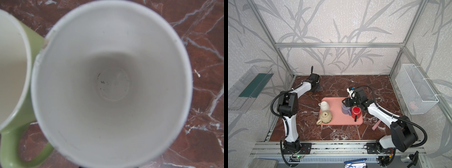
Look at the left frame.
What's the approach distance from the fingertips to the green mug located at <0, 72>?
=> 1.2 in
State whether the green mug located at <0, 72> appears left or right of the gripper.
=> left
